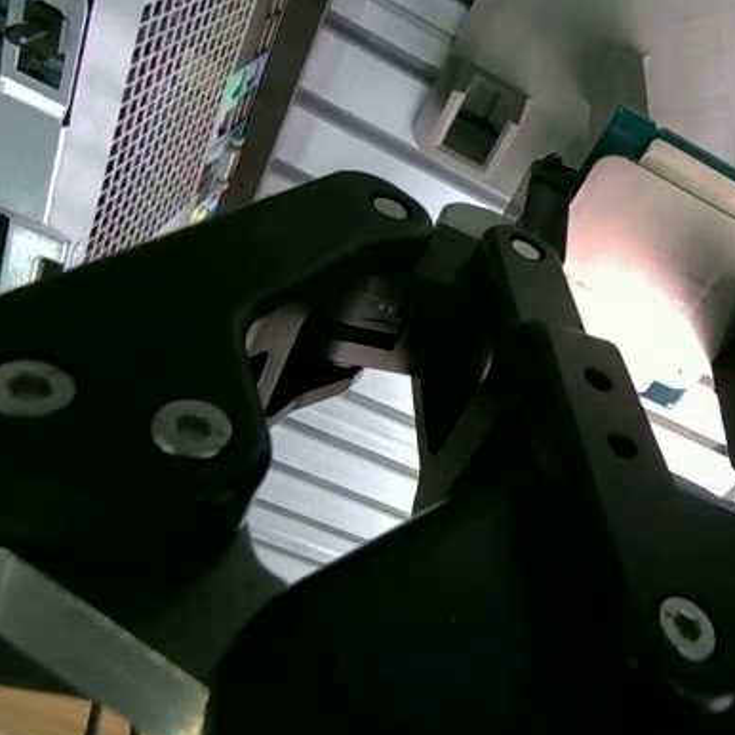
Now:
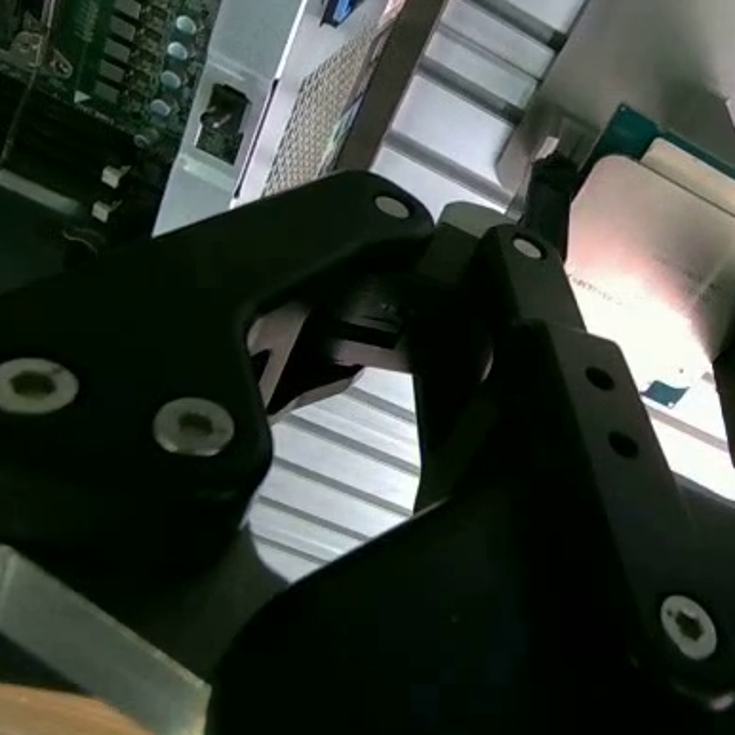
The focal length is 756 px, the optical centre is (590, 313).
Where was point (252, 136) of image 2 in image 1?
[75, 56]
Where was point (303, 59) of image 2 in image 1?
out of view
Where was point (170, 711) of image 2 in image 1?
on the gripper
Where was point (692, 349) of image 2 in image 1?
moved
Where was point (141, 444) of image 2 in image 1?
on the gripper
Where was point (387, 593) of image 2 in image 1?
on the gripper
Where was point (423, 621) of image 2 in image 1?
on the gripper
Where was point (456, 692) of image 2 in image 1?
on the gripper
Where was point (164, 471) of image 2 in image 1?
on the gripper
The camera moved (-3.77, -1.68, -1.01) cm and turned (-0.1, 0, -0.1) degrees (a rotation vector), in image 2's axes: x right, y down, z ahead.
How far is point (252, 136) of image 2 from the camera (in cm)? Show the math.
Same point in image 1: (75, 56)
Lens distortion: too large to triangulate
Estimated depth: about 18.6 cm
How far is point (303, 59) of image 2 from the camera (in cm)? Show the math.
Same point in image 1: out of view, so can't triangulate
Estimated depth: about 19.3 cm
